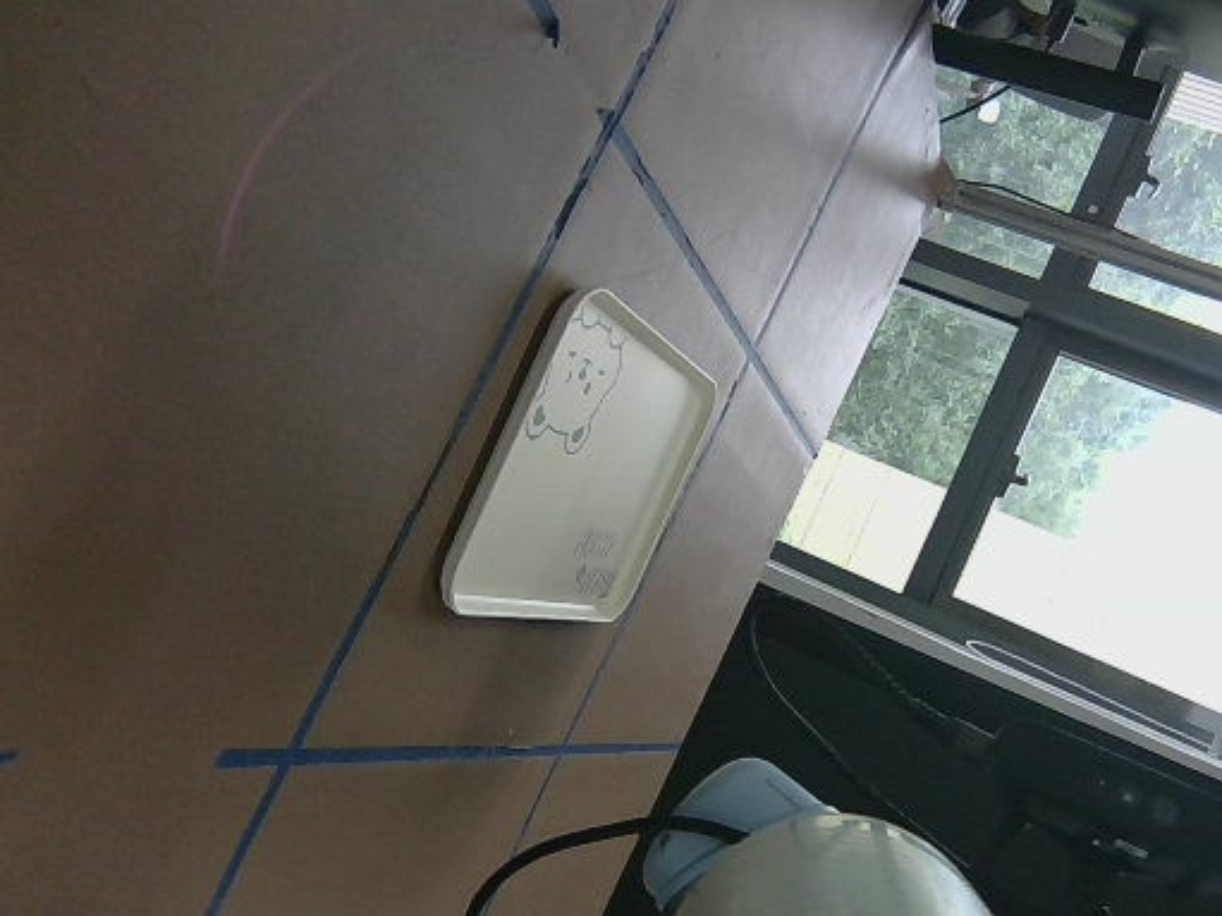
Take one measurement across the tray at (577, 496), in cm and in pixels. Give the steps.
Physical size ~ 22.3 cm
Edge pixels: (522, 616), (652, 328)
Size in pixels = sqrt((652 - 522)**2 + (616 - 328)**2) = 316 px
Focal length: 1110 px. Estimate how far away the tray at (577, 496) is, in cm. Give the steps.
Distance from the camera = focal length * physical size / size in pixels = 1110 * 22.3 / 316 = 78.3 cm
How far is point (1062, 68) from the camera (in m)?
1.190
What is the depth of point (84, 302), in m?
0.374
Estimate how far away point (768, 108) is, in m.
0.840
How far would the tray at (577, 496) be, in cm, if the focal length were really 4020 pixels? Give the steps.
Distance from the camera = focal length * physical size / size in pixels = 4020 * 22.3 / 316 = 283.7 cm
